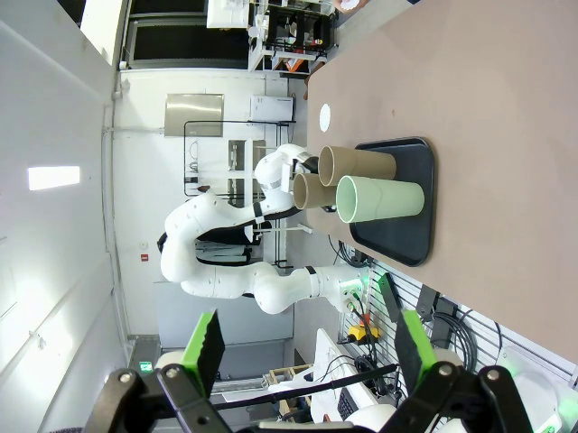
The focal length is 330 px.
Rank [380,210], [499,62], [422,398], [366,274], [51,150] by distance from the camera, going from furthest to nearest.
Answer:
1. [51,150]
2. [366,274]
3. [380,210]
4. [499,62]
5. [422,398]

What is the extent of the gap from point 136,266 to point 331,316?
285.6 centimetres

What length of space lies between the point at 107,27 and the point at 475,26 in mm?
4603

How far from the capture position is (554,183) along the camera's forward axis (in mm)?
321

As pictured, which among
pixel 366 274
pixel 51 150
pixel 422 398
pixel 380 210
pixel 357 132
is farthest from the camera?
pixel 51 150

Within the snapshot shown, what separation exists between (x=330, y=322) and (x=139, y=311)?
9.543 ft

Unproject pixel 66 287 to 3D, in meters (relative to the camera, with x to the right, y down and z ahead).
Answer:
(-2.191, 0.627, 2.600)

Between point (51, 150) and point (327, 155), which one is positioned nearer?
point (327, 155)

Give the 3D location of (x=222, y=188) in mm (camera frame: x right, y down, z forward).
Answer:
(-905, -481, 4302)

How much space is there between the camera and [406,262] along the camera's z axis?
65.3 centimetres

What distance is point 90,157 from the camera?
10.812ft

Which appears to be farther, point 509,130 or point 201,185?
point 201,185

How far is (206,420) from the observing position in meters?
0.071

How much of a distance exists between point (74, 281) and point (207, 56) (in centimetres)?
341.8

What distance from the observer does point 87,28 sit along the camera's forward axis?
3180 mm

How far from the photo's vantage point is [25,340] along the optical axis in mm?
1749

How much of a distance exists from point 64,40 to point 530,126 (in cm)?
359.8

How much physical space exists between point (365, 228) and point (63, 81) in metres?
3.242

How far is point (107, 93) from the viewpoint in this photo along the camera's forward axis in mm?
3615

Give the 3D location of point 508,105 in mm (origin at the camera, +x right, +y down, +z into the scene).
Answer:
(326, -177, 381)

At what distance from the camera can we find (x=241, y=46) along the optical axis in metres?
4.140

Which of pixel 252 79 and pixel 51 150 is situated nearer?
pixel 51 150

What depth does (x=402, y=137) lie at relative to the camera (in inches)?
25.96
